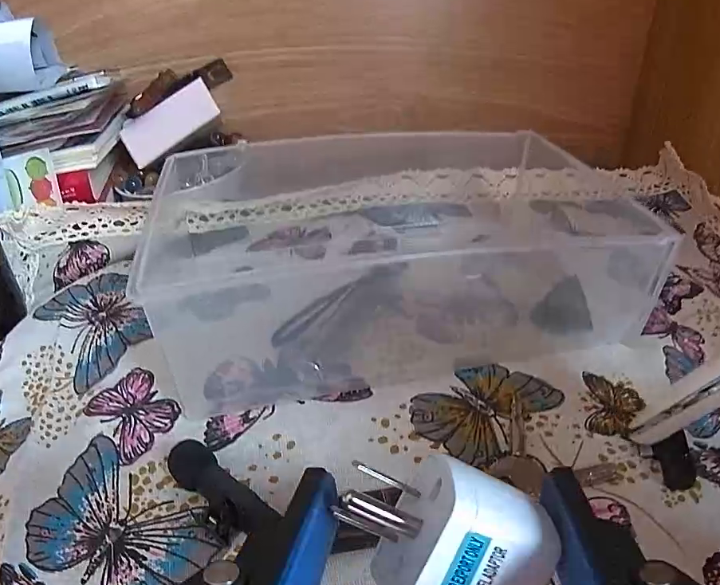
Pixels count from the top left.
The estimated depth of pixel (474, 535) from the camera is 8 cm.
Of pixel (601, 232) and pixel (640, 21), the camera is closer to pixel (601, 232).
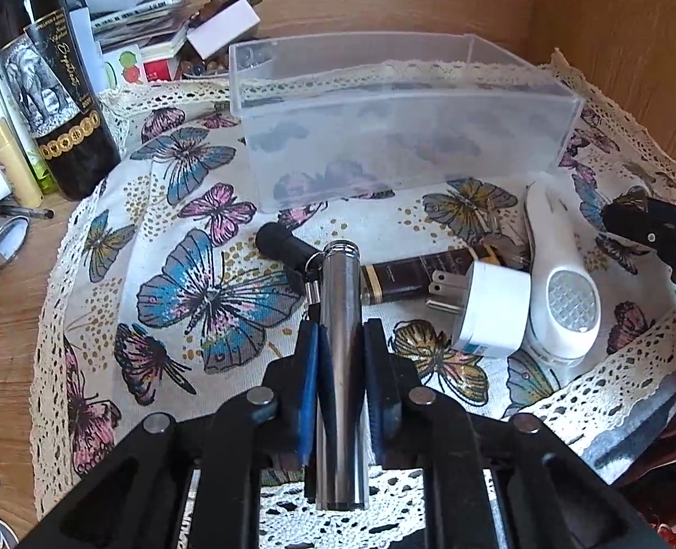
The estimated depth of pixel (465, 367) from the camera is 15 cm.
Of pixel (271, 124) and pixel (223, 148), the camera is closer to pixel (271, 124).
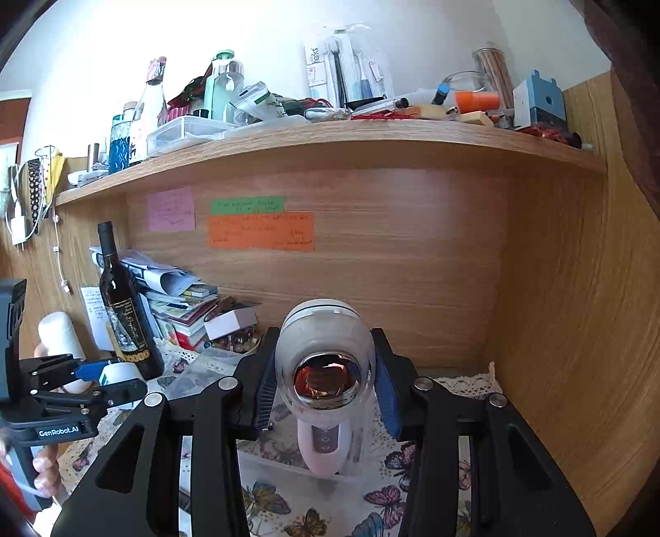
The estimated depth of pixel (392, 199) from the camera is 36 cm.
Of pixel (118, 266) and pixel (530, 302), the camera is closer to pixel (530, 302).
